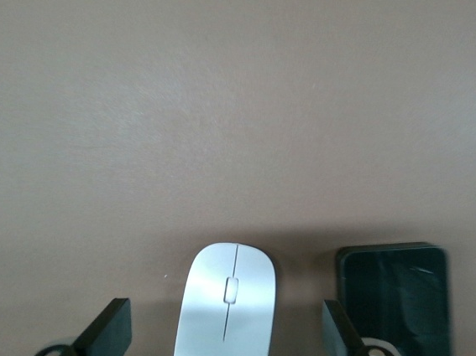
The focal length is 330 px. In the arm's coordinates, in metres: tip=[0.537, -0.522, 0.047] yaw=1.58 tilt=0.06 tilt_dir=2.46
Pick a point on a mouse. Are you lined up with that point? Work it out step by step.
Mouse: at (225, 323)
Spot straight below the gripper: (228, 284)
Offset right in the picture ~ -0.002 m
Offset up in the picture ~ -0.023 m
Picture right, in the arm's axes = (cos(yaw), sin(yaw)) = (cos(1.58), sin(1.58)) = (-0.009, 1.000)
Picture up, in the arm's axes = (-sin(yaw), cos(yaw)) = (-1.000, -0.009)
Move = offset right * picture right + offset up * picture up = -0.002 * (-0.009, 1.000) + (-0.023) * (-1.000, -0.009) = (0.023, -0.002) m
Target = tip + move = (0.537, -0.522) + (0.023, -0.002) = (0.560, -0.524) m
Distance to move = sqrt(0.023**2 + (-0.002)**2) = 0.023 m
Lined up (within 0.02 m)? 0.023 >= 0.02, so no
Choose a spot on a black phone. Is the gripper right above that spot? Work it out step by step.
Black phone: at (393, 285)
Spot straight below the gripper: (228, 284)
Offset right in the picture ~ 0.106 m
Offset up in the picture ~ -0.006 m
Picture right, in the arm's axes = (cos(yaw), sin(yaw)) = (cos(1.58), sin(1.58)) = (-0.009, 1.000)
Picture up, in the arm's axes = (-sin(yaw), cos(yaw)) = (-1.000, -0.009)
Move = offset right * picture right + offset up * picture up = 0.106 * (-0.009, 1.000) + (-0.006) * (-1.000, -0.009) = (0.005, 0.106) m
Target = tip + move = (0.537, -0.522) + (0.005, 0.106) = (0.542, -0.416) m
Distance to move = sqrt(0.005**2 + 0.106**2) = 0.106 m
Lined up (within 0.02 m)? 0.106 >= 0.02, so no
